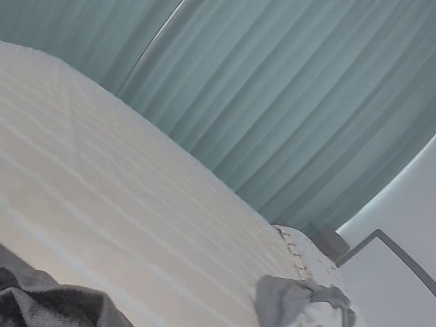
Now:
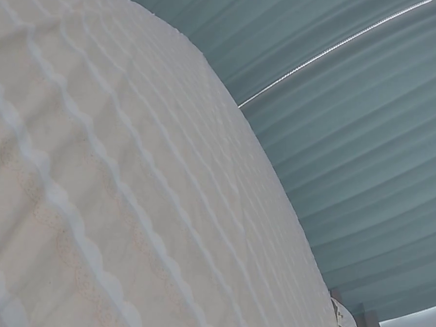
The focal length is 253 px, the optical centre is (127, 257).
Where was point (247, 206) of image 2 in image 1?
[88, 137]
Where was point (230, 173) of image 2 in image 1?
[64, 118]
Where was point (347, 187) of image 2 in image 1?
[243, 122]
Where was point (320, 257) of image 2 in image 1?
[250, 196]
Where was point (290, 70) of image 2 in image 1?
[149, 45]
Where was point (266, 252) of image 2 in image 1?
[120, 167]
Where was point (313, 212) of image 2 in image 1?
[223, 158]
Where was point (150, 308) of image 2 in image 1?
out of view
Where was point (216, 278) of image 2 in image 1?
[15, 168]
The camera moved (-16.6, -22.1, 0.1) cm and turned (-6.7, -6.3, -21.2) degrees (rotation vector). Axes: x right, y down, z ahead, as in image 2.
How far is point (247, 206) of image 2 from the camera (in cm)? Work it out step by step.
In image 1: (88, 137)
Lens distortion: too large to triangulate
Estimated depth ≈ 48.7 cm
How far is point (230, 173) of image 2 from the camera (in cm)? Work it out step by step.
In image 1: (64, 118)
Lens distortion: too large to triangulate
Estimated depth ≈ 48.5 cm
